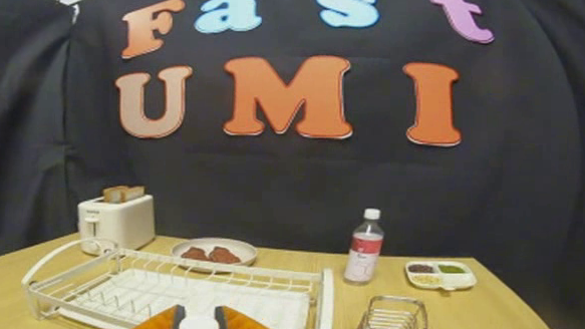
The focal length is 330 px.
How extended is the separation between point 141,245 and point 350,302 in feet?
1.735

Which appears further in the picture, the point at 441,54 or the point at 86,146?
the point at 86,146

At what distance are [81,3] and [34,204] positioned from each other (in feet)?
3.012

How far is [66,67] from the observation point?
3.179 ft

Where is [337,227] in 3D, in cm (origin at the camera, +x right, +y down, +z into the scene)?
(12.8, 18.8, 87.4)

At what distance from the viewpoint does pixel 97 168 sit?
0.965 m

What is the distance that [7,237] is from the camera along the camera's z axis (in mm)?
759

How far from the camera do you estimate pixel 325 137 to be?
872 mm

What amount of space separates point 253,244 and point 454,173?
61.8cm

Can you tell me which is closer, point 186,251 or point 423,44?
point 186,251

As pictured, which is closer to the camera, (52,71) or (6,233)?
(6,233)

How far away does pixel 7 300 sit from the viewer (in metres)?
0.342

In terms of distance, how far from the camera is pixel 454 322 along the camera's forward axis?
479mm

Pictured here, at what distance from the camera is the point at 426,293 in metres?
0.604

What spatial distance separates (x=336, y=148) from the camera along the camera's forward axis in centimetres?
87.0

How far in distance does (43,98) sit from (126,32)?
40.5 centimetres

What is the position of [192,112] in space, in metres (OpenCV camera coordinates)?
(-0.281, -0.176, 0.908)

